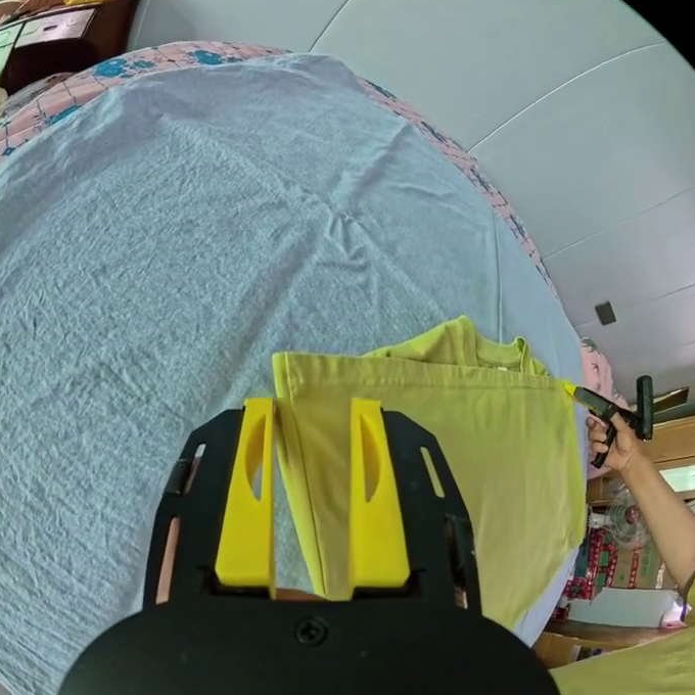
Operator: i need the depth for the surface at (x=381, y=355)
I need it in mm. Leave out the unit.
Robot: 263
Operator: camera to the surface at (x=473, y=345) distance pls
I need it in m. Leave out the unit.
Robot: 0.360
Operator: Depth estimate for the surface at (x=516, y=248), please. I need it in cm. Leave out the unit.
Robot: 75.7
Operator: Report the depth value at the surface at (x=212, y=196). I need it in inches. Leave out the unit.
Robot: 9.3
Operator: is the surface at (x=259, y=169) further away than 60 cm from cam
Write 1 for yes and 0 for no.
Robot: 0
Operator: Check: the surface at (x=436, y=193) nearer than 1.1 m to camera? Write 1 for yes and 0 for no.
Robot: 1
